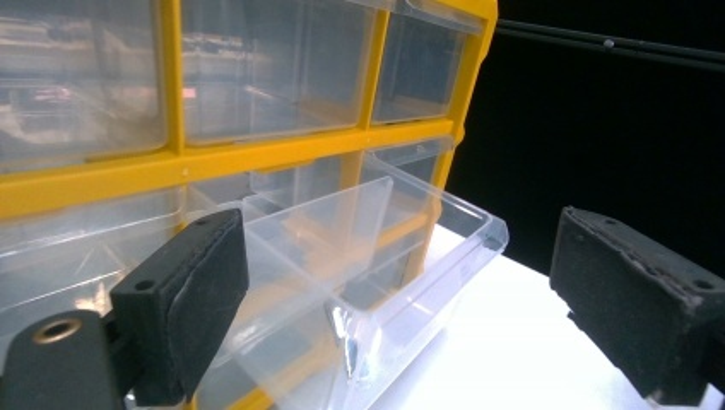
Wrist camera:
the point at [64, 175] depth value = 0.122 m
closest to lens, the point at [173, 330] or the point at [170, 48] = The point at [173, 330]
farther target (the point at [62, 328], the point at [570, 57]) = The point at [570, 57]
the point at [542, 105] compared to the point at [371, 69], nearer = The point at [371, 69]
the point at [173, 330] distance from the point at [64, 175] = 0.094 m
